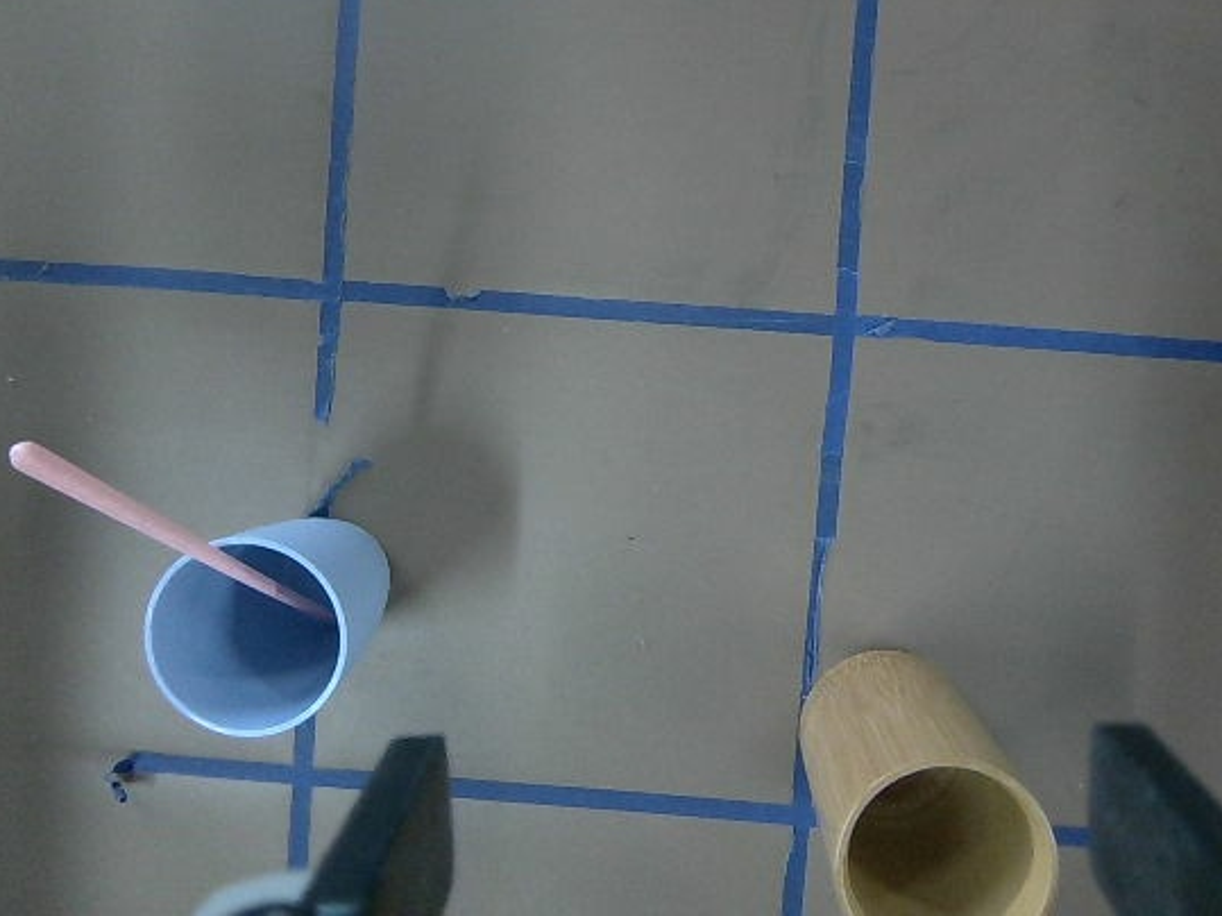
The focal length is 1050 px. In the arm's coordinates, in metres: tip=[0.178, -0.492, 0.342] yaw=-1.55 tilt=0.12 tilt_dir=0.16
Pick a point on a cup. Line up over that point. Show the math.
Cup: at (252, 626)
Going straight down, the gripper lands at: (726, 501)
Gap right in the picture ≈ -0.215 m
Gap up in the picture ≈ -0.049 m
Picture right, in the arm's axes = (cos(yaw), sin(yaw)) = (cos(-1.55), sin(-1.55)) = (0.021, -1.000)
Picture up, in the arm's axes = (-sin(yaw), cos(yaw)) = (1.000, 0.021)
Move = gap right · picture right + gap up · picture up = -0.215 · (0.021, -1.000) + (-0.049) · (1.000, 0.021) = (-0.054, 0.214) m
Target = tip + move = (0.178, -0.492) + (-0.054, 0.214) = (0.124, -0.278) m
Length of the move = √((-0.054)² + 0.214²) = 0.221 m
Lined up before the move (within 0.02 m)? 0.221 ≥ 0.02, so no
